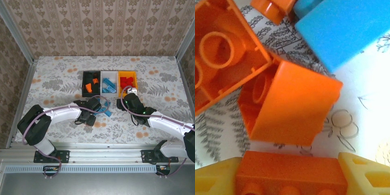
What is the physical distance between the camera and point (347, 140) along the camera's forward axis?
0.321 ft

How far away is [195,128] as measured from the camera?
10.0 cm

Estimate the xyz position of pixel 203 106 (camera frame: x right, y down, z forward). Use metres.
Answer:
(-0.035, 0.004, 0.069)

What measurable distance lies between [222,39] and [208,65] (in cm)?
1.2

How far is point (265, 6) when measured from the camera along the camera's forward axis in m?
0.055

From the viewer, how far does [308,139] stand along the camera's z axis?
8.0 cm

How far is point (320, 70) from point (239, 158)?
0.058 metres

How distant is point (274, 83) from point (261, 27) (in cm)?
3.5

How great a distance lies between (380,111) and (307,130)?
0.137 ft

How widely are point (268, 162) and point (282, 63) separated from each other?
4.8 cm

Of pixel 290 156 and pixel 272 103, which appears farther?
pixel 290 156

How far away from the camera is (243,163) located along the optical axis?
8.1cm

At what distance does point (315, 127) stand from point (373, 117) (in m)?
0.036

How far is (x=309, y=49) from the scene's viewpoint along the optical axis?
0.086 metres

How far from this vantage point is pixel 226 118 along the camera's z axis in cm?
9.7

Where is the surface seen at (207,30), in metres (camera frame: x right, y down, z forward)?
(-0.034, -0.027, 0.071)

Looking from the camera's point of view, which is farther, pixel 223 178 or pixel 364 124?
pixel 364 124

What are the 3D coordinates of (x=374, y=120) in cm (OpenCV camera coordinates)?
(4.2, 1.2, 9.4)

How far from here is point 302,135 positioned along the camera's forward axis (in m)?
0.078

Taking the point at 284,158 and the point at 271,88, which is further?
the point at 284,158

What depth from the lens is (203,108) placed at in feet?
0.227
